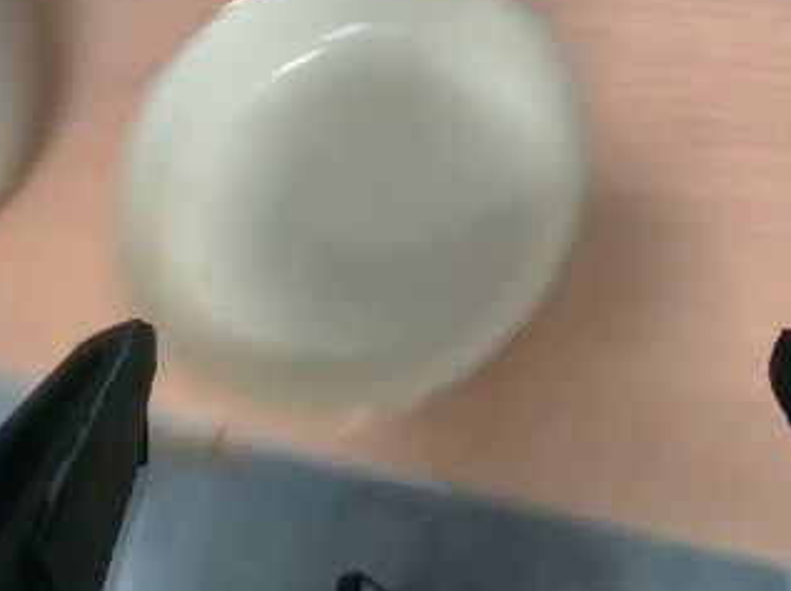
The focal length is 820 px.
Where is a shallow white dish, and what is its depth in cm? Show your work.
Pixel: (353, 163)
Edges: (127, 153), (577, 218)
Size in pixels = √((577 - 127)² + (218 - 153)²) = 455 px
Physical size ≈ 14.3 cm
Depth = focal length × physical size / size in pixels = 820 × 14.3 / 455 = 25.8 cm
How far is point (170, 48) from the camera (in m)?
0.290
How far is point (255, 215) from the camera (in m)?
0.261
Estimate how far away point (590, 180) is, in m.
0.240
